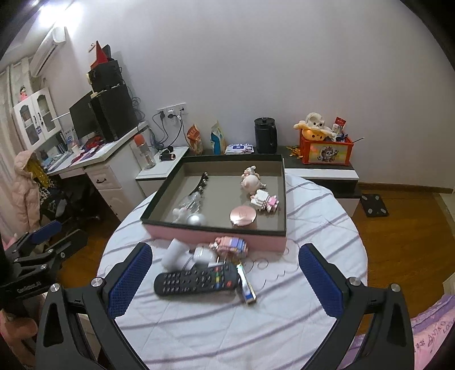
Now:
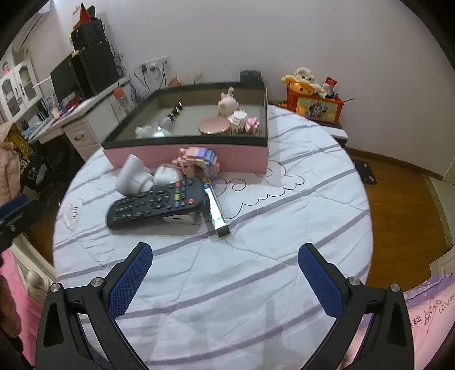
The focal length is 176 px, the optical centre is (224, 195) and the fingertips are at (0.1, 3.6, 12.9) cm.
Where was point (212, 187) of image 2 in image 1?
[242, 266]
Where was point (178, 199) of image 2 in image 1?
[218, 281]
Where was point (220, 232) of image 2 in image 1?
[249, 302]
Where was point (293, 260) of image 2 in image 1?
[300, 319]
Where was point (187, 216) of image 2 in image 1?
[225, 291]
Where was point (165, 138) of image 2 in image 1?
[202, 226]
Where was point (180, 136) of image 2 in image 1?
[216, 227]
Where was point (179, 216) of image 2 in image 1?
[219, 291]
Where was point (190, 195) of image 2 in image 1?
[227, 278]
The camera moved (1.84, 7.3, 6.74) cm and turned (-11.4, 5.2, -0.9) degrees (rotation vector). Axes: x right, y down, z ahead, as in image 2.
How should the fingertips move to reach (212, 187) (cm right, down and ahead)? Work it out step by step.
Same point in image 1: (242, 266)
Lens distortion: too large to triangulate
Depth by eye ≈ 21.5 cm
Right of the camera = (x - centre x) * depth / focal length = (212 - 224) * 21.5 / 176 = -1.5 cm
Down from the camera = (y - centre y) * depth / focal length = (187 - 195) * 21.5 / 176 = -1.0 cm
Offset = (right, down, depth) - fingertips = (-1.5, -1.0, 21.5) - (0.1, 3.6, 12.9) = (-1.6, -4.6, 8.6) cm
Would the fingertips close on that exact spot? no
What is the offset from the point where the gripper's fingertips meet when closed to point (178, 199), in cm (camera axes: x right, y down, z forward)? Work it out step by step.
Same point in image 1: (218, 281)
Lens distortion: too large to triangulate
Depth by eye ≈ 18.9 cm
Right of the camera ≈ -5.1 cm
Down from the camera ≈ 0.5 cm
Offset = (right, down, depth) - fingertips = (-5.1, 0.5, 18.9) - (0.1, 3.6, 12.9) = (-5.2, -3.1, 6.0) cm
Would the fingertips close on that exact spot? no
